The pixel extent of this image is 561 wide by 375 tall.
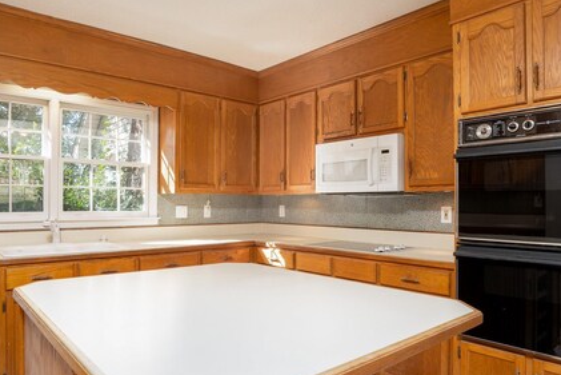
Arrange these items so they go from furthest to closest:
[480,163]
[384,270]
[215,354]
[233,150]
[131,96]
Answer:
1. [233,150]
2. [131,96]
3. [384,270]
4. [480,163]
5. [215,354]

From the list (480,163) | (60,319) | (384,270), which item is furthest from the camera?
(384,270)

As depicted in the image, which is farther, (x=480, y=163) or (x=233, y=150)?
(x=233, y=150)

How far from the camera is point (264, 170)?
4174mm

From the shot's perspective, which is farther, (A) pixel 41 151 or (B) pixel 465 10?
(A) pixel 41 151

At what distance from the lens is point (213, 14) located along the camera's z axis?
2922 millimetres

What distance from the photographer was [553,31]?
2095 mm

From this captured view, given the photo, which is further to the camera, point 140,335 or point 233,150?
point 233,150

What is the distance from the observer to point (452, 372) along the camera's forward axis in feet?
8.04

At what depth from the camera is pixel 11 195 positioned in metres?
3.02

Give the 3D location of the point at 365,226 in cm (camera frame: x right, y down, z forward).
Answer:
(71, 33, 362)

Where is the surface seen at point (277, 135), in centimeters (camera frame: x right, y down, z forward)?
(-4, -50, 407)

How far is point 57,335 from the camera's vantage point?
38.2 inches

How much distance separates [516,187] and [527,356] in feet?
2.69

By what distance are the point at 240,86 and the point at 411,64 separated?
5.66 ft

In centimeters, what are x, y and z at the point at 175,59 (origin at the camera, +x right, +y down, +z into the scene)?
(-93, -111, 363)

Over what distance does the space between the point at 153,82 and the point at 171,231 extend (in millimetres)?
1354

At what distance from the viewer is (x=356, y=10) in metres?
2.94

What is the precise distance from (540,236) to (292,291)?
1.31 m

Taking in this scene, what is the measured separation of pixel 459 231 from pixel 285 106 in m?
2.13

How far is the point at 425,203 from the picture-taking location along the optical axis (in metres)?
3.23

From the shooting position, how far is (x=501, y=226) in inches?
86.6

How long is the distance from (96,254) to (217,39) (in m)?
1.92
